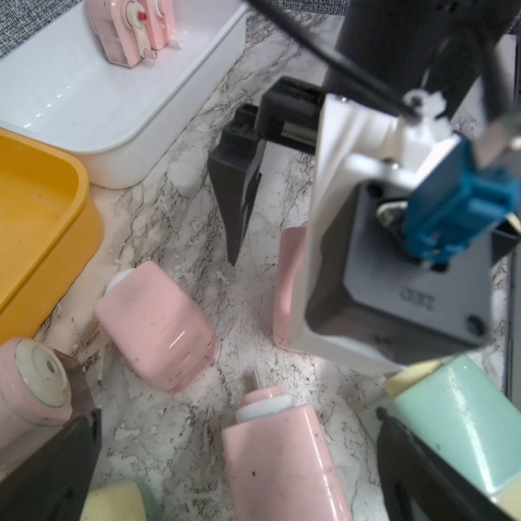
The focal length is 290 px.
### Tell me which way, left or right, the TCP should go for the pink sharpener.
Right!

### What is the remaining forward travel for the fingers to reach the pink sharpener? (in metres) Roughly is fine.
Roughly 0.02 m.

